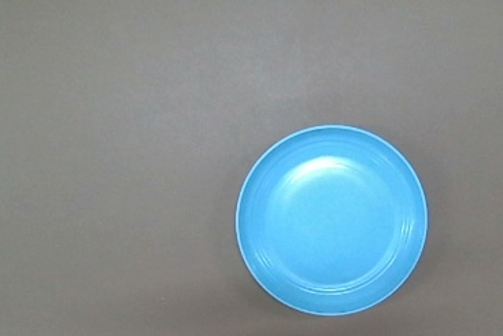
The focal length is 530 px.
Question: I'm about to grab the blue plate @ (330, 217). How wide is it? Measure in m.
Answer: 0.197 metres

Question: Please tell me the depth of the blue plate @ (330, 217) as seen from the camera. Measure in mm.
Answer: 565 millimetres

